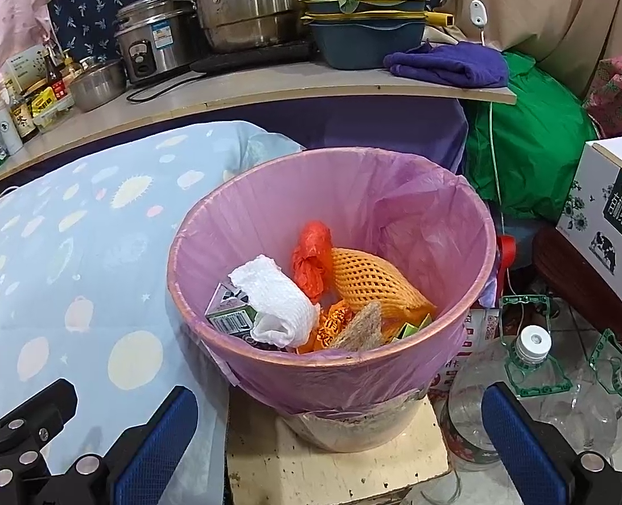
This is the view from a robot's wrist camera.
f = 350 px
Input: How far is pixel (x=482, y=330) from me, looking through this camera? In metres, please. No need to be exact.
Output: 0.69 m.
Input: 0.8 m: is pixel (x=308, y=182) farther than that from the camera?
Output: No.
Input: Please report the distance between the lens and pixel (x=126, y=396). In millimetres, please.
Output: 204 mm.
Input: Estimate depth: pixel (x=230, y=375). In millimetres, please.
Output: 245 mm.
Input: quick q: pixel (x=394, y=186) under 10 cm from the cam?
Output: No.
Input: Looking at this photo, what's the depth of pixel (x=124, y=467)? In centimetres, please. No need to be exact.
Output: 6 cm.
